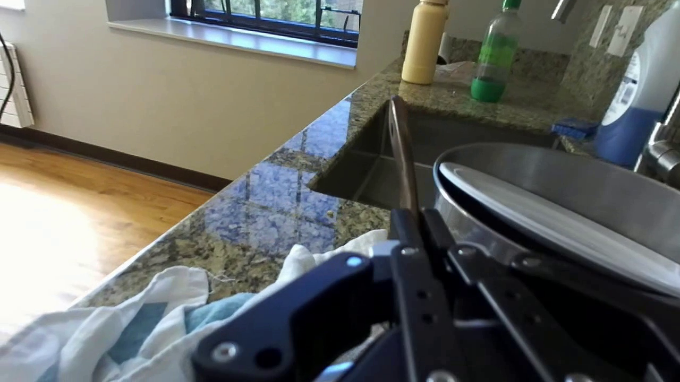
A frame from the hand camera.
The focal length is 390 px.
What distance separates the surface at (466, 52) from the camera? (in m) 1.564m
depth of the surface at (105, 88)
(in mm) 2210mm
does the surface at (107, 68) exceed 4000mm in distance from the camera No
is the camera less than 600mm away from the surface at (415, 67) No
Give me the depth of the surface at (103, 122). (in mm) 2328mm
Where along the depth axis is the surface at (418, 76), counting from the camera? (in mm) 1177mm
